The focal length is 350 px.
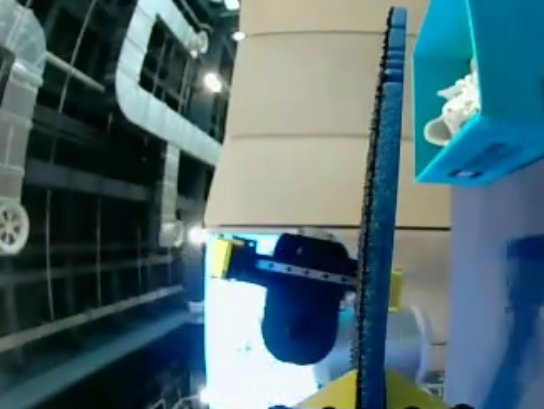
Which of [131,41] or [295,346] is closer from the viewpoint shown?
[295,346]

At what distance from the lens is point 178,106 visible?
6469 mm

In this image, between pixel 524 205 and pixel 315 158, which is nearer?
pixel 524 205

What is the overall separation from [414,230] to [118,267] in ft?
16.791

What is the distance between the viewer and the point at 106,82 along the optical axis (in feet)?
15.768

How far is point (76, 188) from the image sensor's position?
4.651 m

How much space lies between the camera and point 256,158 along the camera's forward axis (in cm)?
225.7

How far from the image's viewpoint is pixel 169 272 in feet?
22.138

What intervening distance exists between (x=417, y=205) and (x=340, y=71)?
105.9 centimetres

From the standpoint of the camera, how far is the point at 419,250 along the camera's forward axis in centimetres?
184.7

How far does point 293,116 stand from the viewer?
2.297 m

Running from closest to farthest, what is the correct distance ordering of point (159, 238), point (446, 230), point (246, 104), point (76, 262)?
point (446, 230) → point (246, 104) → point (76, 262) → point (159, 238)

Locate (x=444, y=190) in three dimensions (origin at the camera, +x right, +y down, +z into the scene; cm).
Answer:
(99.4, -9.8, 187.6)

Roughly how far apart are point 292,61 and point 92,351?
4980 millimetres

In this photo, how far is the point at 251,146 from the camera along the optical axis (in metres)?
2.311

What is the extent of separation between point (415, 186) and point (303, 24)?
4.645 ft

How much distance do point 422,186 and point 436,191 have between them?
8.6cm

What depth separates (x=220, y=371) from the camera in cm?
182.0

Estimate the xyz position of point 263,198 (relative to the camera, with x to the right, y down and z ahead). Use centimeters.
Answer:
(-5.1, -3.5, 210.9)

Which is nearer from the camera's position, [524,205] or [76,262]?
[524,205]

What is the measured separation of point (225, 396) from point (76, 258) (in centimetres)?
397.3

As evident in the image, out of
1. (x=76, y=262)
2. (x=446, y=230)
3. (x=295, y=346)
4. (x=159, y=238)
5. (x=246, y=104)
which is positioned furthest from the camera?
(x=159, y=238)

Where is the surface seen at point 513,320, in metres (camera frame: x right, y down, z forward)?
(0.377, 0.185, 0.442)
